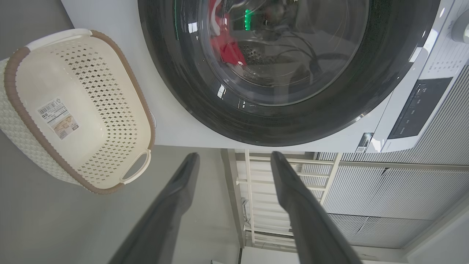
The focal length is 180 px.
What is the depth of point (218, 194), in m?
1.730
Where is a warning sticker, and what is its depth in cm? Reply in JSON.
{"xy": [54, 113], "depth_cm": 37.9}
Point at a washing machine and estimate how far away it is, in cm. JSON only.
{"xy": [297, 75], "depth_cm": 42.1}
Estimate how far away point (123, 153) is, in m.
0.479
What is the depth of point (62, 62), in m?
0.382
